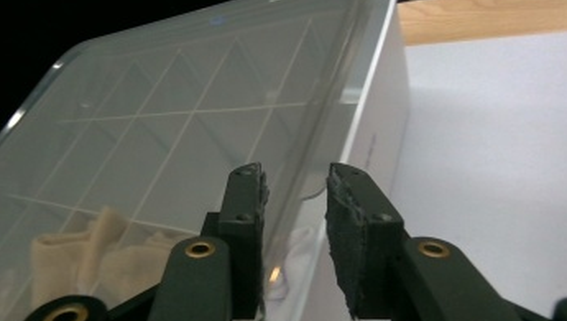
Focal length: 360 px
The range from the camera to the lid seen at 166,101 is 27.2 centimetres.
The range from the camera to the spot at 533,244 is 15.7 centimetres.
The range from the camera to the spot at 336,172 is 9.7 centimetres.
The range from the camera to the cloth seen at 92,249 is 17.4 centimetres.
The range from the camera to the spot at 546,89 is 20.0 centimetres.
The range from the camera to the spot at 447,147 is 20.3 centimetres.
